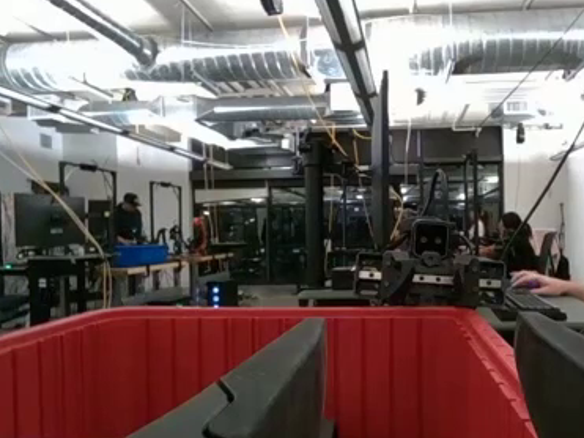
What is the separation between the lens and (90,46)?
4.912m

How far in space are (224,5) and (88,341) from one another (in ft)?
14.050

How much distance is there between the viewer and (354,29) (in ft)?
10.284

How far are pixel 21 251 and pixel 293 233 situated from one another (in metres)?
2.812

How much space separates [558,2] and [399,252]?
427.5 centimetres

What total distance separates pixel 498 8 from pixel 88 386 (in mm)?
4420

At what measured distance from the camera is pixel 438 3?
4050 millimetres

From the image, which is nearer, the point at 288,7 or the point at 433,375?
the point at 433,375

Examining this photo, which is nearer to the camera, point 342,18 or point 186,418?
point 186,418

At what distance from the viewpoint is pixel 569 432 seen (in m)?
0.075

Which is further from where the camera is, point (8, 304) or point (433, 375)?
point (8, 304)

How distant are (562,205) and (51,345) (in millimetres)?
5903

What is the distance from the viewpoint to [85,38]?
193.98 inches

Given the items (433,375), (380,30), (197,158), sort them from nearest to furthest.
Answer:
(433,375)
(380,30)
(197,158)

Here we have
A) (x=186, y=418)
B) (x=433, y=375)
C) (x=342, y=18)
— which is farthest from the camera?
(x=342, y=18)

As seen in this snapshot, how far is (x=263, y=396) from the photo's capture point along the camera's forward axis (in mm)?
70

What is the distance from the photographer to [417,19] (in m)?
4.183

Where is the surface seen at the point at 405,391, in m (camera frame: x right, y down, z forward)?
(0.126, 0.192, 0.549)

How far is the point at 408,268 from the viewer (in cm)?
57.1

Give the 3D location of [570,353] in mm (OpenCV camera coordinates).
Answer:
(45, 22, 75)

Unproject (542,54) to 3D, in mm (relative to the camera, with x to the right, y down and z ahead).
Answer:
(2101, -1390, 4069)

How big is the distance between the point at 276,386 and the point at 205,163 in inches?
256.01

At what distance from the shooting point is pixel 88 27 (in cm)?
431.8
